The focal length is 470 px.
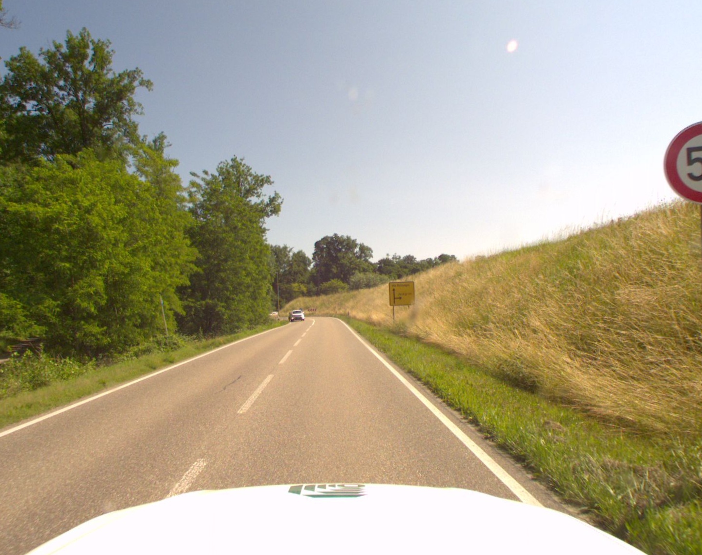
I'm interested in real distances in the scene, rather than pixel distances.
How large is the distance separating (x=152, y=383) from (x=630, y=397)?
8096 millimetres

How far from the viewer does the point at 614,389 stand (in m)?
6.57

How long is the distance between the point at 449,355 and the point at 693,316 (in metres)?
5.97

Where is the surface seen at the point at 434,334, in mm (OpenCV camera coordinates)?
(2835, 1972, 16599)

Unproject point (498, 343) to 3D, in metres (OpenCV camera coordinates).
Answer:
(3.26, 1.49, 10.72)

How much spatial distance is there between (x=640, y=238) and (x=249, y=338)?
17.1 m

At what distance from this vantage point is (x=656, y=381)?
6.10 m

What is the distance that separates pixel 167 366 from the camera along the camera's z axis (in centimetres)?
1225

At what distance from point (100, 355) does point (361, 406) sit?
14786 mm

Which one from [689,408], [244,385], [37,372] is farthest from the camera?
[37,372]

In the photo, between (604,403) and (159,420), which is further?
(604,403)

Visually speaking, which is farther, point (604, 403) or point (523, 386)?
point (523, 386)

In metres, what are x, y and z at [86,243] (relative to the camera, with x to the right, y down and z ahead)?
(-9.82, -1.24, 16.86)

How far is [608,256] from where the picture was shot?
12.8m

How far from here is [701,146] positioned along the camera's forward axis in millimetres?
3684

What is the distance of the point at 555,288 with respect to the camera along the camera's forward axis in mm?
13527

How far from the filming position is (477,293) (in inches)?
805

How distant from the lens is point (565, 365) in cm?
822

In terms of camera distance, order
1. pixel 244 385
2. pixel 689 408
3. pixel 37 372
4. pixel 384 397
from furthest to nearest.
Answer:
pixel 37 372
pixel 244 385
pixel 384 397
pixel 689 408

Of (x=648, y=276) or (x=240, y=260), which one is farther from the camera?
(x=240, y=260)

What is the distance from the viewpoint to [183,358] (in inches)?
547

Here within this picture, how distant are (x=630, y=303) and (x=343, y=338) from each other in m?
14.3

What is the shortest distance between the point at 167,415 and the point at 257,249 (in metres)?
36.7
